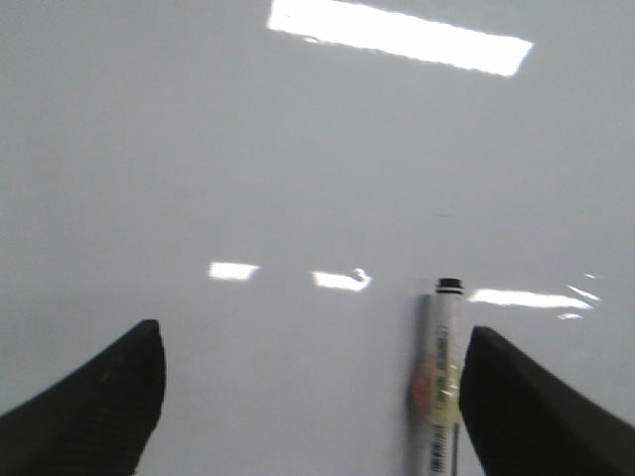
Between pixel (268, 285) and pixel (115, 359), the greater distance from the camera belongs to pixel (268, 285).
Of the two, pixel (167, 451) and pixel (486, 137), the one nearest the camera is pixel (167, 451).
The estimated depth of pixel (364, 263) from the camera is 0.300 m.
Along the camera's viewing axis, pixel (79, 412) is 0.074 m out.
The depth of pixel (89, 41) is 0.281 m.
